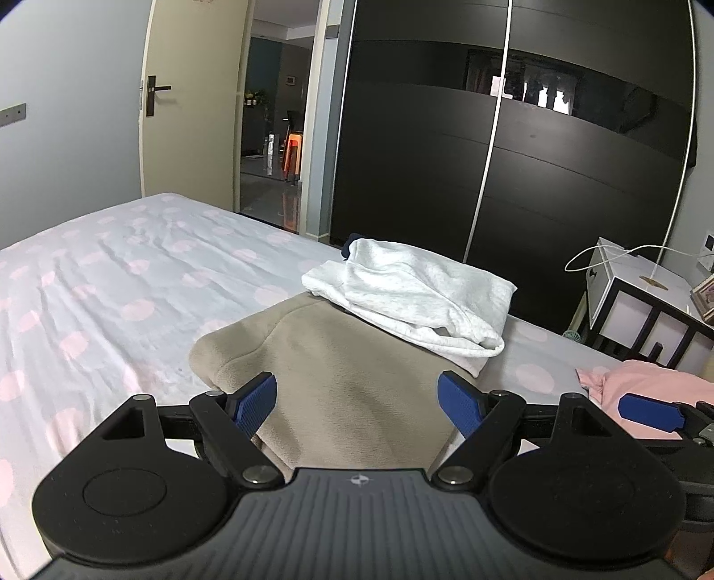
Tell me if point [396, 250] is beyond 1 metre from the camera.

Nope.

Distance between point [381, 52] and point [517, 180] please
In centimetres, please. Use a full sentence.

Point [381, 52] and point [517, 180] are 93.0 centimetres apart.

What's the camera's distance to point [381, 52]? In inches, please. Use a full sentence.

Point [381, 52] lies at roughly 52.5 inches from the camera.

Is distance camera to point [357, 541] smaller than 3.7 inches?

Yep.

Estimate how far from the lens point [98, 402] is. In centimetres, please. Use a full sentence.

The distance from the camera to point [98, 402] is 32.2 centimetres.

